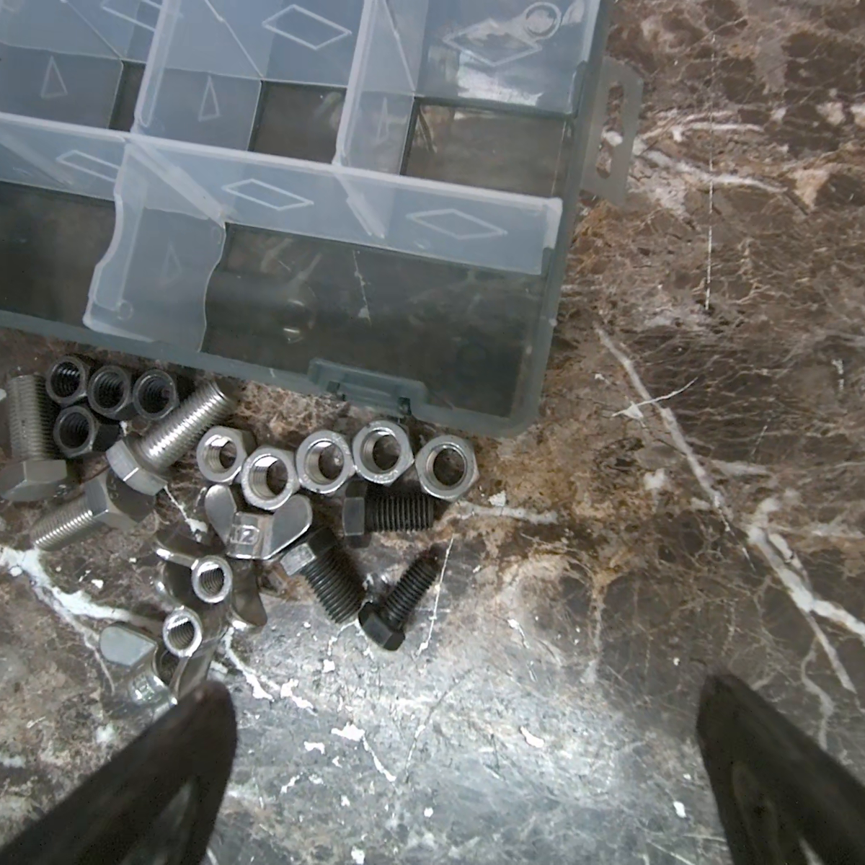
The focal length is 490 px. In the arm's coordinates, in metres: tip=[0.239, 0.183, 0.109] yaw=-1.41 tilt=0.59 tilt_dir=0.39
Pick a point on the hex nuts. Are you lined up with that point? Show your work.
Hex nuts: at (324, 458)
Spot straight below the gripper: (502, 592)
Gap right in the picture: about -0.075 m
Gap up in the picture: about 0.050 m
Picture right, in the arm's axes = (cos(yaw), sin(yaw)) = (cos(-1.41), sin(-1.41)) = (0.160, -0.987)
Picture up, in the arm's axes = (-sin(yaw), cos(yaw)) = (0.987, 0.160)
Move = gap right * picture right + gap up * picture up = -0.075 * (0.160, -0.987) + 0.050 * (0.987, 0.160) = (0.037, 0.082) m
New position = tip + move = (0.239, 0.183) + (0.037, 0.082) = (0.276, 0.265) m
Distance to move = sqrt(0.037^2 + 0.082^2) = 0.090 m
Lined up (within 0.02 m)? 0.090 >= 0.02, so no
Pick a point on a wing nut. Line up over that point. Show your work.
Wing nut: at (257, 528)
Spot straight below the gripper: (502, 592)
Gap right in the picture: about -0.095 m
Gap up in the picture: about 0.024 m
Picture right, in the arm's axes = (cos(yaw), sin(yaw)) = (cos(-1.41), sin(-1.41)) = (0.160, -0.987)
Picture up, in the arm's axes = (-sin(yaw), cos(yaw)) = (0.987, 0.160)
Move = gap right * picture right + gap up * picture up = -0.095 * (0.160, -0.987) + 0.024 * (0.987, 0.160) = (0.008, 0.098) m
New position = tip + move = (0.239, 0.183) + (0.008, 0.098) = (0.247, 0.281) m
Distance to move = sqrt(0.008^2 + 0.098^2) = 0.098 m
Lined up before moving (within 0.02 m)? 0.098 >= 0.02, so no
